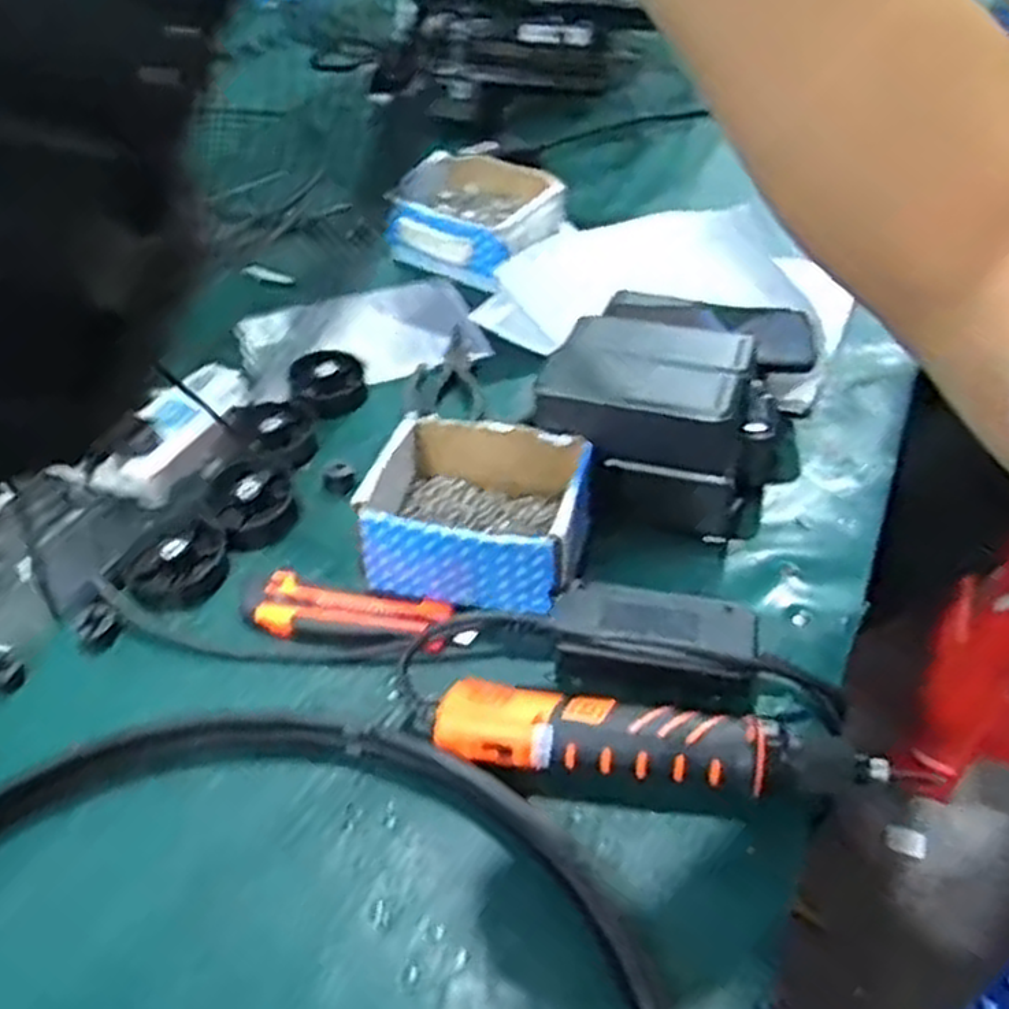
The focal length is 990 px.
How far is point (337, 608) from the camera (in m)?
0.644
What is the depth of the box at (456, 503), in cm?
66.6
